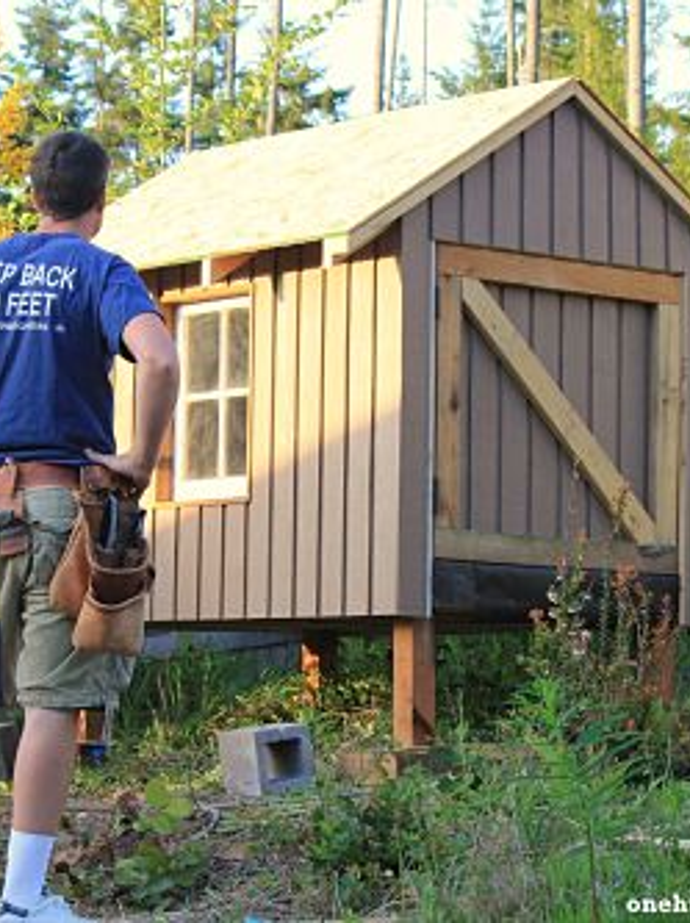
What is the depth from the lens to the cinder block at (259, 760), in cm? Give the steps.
Edge pixels: (218, 760), (314, 760)
Physical size across the line of sight ≈ 35.1 cm
Size in pixels = 314 − 218 = 96 px
Focal length ≈ 2350 px
Depth = focal length × physical size ÷ size in pixels = 2350 × 35.1 ÷ 96 = 859.2 cm
